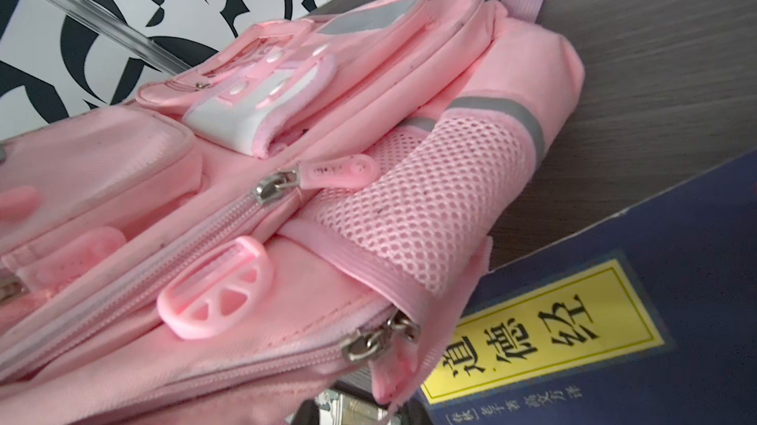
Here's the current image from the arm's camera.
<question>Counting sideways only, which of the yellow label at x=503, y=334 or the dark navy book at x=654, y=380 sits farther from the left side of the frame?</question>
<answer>the dark navy book</answer>
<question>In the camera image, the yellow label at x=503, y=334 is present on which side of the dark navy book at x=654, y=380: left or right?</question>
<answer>left</answer>
